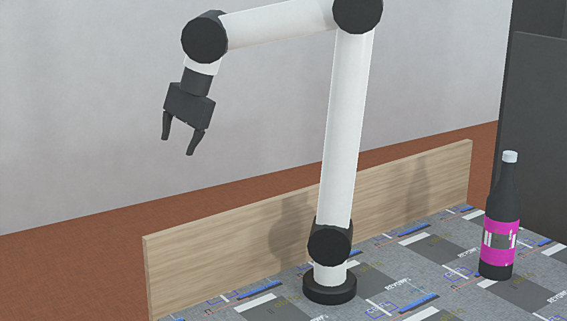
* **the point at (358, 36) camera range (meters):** 1.24
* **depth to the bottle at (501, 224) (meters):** 1.47
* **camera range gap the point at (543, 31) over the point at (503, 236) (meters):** 0.70
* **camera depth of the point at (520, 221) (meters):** 1.98
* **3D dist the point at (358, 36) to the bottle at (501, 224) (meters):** 0.56
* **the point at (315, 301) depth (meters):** 1.43
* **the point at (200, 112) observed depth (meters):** 1.35
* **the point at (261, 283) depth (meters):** 1.51
